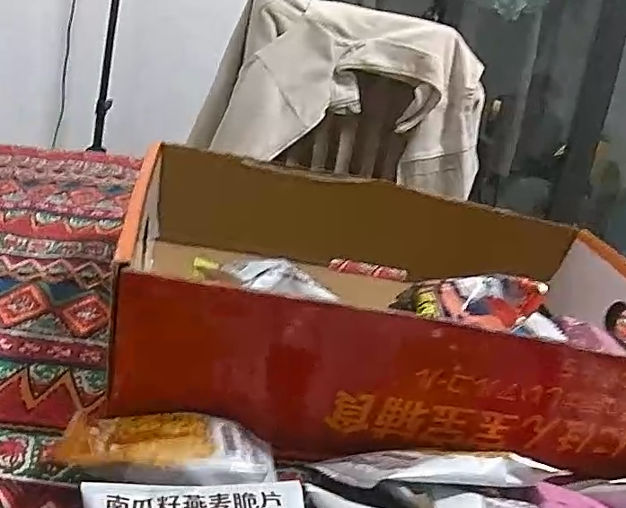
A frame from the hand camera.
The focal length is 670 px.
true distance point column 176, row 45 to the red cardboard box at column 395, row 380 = 166 cm
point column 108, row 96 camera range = 171 cm
